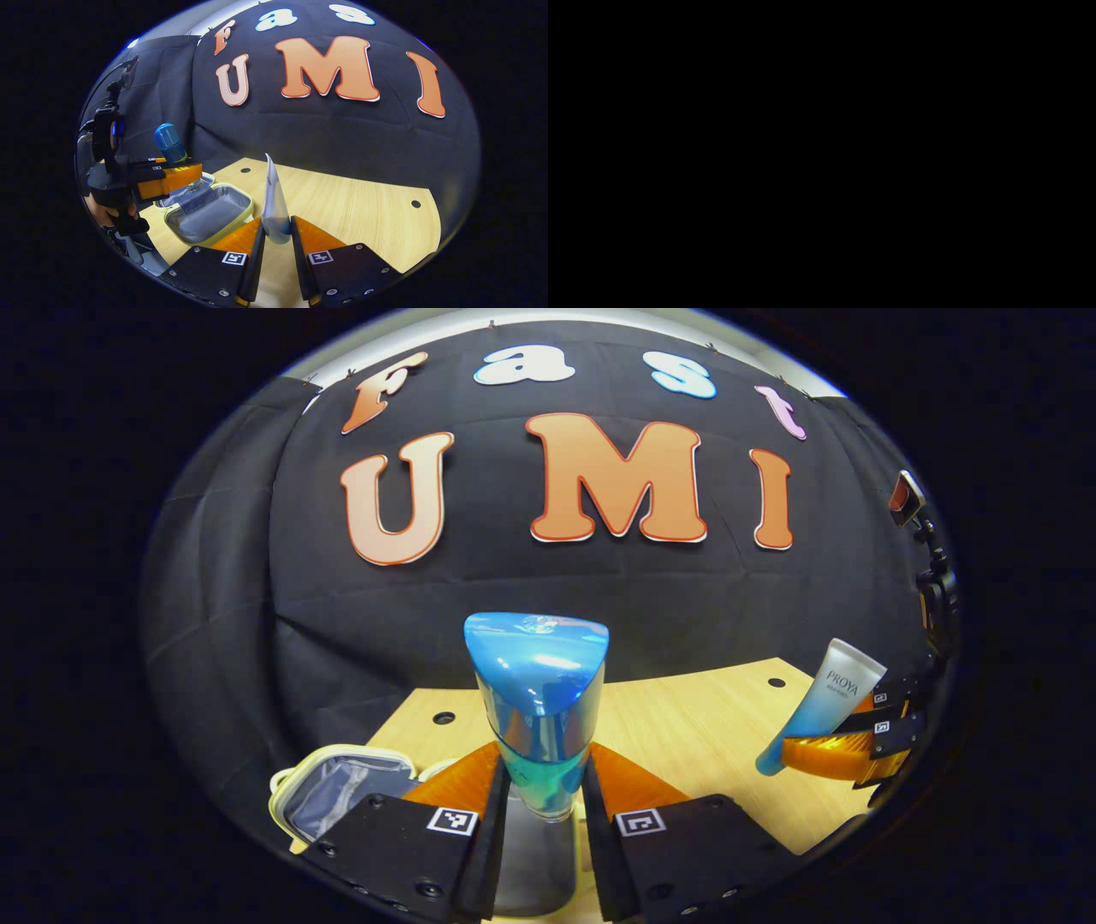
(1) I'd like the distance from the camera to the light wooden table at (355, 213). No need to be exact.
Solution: 36 centimetres
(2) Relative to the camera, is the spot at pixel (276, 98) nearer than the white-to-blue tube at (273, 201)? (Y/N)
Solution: N
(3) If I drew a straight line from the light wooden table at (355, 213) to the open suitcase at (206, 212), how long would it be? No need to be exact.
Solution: 51 centimetres
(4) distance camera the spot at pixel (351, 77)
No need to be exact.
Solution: 33 centimetres
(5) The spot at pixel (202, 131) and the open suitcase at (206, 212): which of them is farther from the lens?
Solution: The spot at pixel (202, 131)
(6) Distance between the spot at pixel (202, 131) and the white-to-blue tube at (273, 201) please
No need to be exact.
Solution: 91 centimetres
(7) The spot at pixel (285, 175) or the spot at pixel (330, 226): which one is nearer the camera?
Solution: The spot at pixel (330, 226)
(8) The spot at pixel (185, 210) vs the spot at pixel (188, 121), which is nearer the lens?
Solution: The spot at pixel (185, 210)
